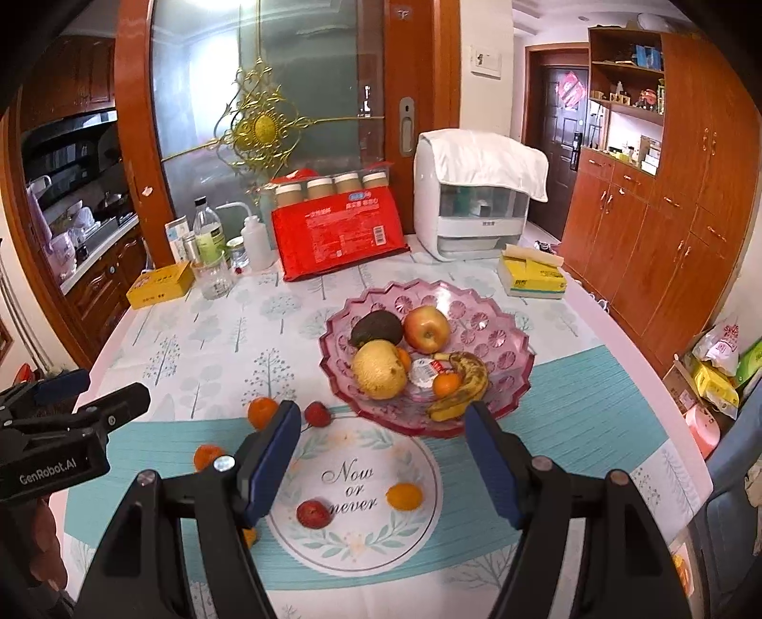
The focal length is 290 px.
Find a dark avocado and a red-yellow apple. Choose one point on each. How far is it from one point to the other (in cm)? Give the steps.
Dark avocado: pixel (379, 325), depth ≈ 38.1 cm
Red-yellow apple: pixel (427, 327), depth ≈ 39.4 cm
Gap in the image plane ≈ 6.5 cm
Depth gap = 39.4 - 38.1 = 1.3 cm
Straight-line distance = √(gap in the image plane² + depth gap²) = √(6.5² + 1.3²) = 6.6 cm
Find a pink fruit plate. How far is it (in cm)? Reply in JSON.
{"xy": [485, 332], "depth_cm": 41.8}
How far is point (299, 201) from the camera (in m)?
0.54
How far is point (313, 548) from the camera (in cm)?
23.1
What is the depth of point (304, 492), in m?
0.28
